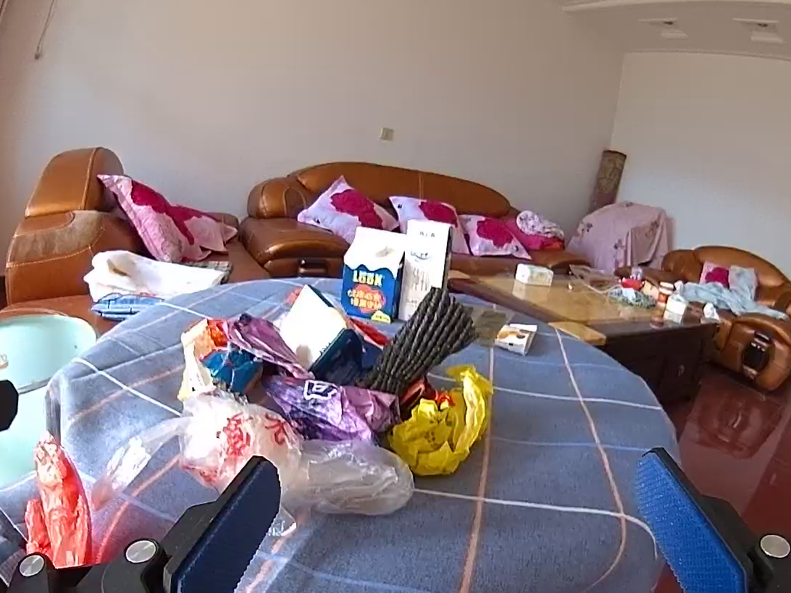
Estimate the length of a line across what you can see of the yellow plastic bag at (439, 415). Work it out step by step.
Physical size ~ 4.6 cm
Opposite edges: (422, 399), (472, 446)
Size in pixels = sqrt((472 - 422)**2 + (446 - 399)**2) = 69 px
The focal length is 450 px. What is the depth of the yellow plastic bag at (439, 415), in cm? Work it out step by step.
Depth = focal length * physical size / size in pixels = 450 * 4.6 / 69 = 30.0 cm
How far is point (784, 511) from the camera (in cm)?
132.3
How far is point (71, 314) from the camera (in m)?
0.831
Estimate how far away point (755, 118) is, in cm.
310.7
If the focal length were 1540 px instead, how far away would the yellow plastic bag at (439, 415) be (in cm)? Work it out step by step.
Depth = focal length * physical size / size in pixels = 1540 * 4.6 / 69 = 102.7 cm
